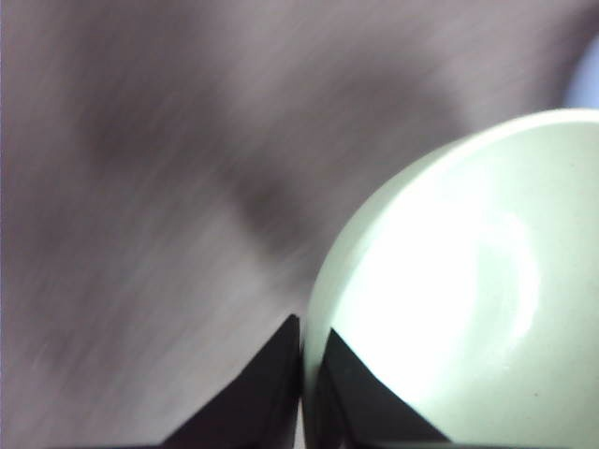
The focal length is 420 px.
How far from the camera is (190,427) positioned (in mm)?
71

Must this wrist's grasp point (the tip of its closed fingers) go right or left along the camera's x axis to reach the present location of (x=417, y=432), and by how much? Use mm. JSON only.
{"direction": "right", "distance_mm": 17}

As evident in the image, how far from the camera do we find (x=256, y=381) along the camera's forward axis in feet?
0.278

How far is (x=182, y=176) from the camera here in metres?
0.210

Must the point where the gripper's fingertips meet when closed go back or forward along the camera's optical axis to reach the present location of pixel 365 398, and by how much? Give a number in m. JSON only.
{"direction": "back", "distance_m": 0.045}

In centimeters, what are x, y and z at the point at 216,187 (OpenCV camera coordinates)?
(-4.5, -1.9, 21.4)

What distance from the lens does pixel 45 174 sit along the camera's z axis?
19.7 centimetres

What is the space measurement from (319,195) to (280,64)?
2.83 inches

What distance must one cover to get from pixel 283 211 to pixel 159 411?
0.113m

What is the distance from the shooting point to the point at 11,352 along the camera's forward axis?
0.191 meters

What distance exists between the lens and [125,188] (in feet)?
0.670

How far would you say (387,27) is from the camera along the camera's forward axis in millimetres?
236

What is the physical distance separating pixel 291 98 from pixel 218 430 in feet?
0.603

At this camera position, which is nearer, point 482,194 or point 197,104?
point 482,194

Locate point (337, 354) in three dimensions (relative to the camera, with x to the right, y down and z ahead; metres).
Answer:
(0.007, 0.029, 0.095)

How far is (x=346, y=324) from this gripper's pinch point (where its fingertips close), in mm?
29

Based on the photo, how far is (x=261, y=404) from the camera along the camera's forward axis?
0.253 feet

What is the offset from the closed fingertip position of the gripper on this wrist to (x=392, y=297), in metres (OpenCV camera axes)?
(0.031, -0.002, 0.035)

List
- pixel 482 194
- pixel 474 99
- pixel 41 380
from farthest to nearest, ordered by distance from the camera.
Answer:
pixel 474 99, pixel 41 380, pixel 482 194

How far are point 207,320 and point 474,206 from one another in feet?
0.441

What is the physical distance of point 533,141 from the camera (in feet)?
0.441

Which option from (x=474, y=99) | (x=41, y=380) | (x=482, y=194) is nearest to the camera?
(x=482, y=194)

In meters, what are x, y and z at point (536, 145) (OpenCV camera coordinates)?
(0.073, -0.025, 0.135)

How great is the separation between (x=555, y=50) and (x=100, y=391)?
316 mm

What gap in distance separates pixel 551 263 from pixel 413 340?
6.0cm

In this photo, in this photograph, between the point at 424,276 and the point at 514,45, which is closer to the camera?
the point at 424,276

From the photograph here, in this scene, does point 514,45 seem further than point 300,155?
Yes
